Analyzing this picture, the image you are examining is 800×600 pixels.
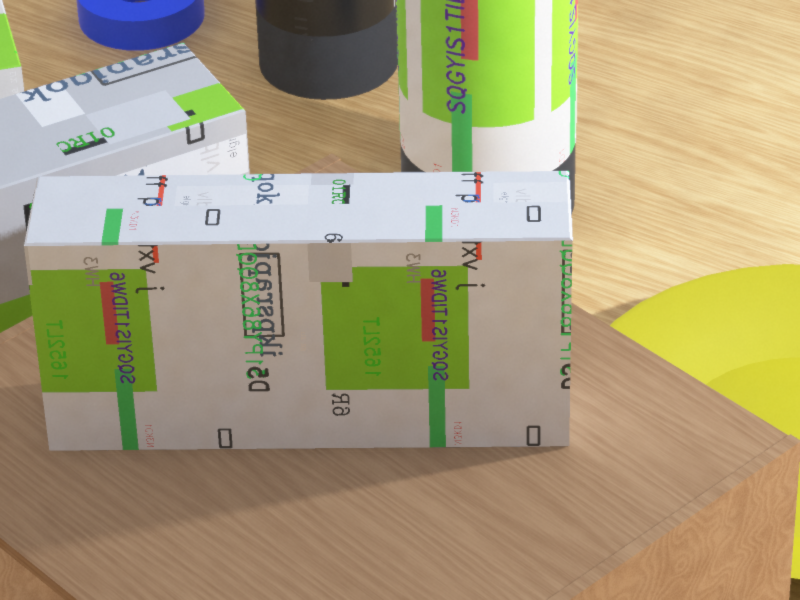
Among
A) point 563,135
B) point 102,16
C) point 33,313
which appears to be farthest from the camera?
point 102,16

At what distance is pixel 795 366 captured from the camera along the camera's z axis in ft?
4.63

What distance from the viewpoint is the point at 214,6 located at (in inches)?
66.15

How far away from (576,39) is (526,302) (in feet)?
1.49

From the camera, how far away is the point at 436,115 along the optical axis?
4.768 ft

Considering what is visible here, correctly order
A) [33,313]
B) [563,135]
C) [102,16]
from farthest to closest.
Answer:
[102,16], [563,135], [33,313]

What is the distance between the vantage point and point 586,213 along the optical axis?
151.7 cm

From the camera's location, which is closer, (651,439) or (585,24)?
(651,439)

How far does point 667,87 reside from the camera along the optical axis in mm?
1606

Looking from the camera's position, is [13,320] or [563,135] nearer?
[13,320]

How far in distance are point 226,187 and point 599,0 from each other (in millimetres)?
674

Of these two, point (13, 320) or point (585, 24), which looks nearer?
point (13, 320)

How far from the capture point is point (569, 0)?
1.43 meters

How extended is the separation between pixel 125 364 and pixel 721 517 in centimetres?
21.5

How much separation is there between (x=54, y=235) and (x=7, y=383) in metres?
0.10

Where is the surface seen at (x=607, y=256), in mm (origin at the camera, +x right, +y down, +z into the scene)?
(103, -22, 1488)

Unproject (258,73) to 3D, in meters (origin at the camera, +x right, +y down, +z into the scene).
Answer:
(-0.077, -0.123, 1.626)

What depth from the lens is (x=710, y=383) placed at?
1.40 m

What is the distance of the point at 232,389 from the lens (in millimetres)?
1051

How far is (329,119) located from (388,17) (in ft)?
0.21

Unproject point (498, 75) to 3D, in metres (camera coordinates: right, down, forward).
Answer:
(0.047, -0.107, 1.429)

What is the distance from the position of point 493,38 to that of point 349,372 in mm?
404

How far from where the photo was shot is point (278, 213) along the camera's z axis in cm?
102.4
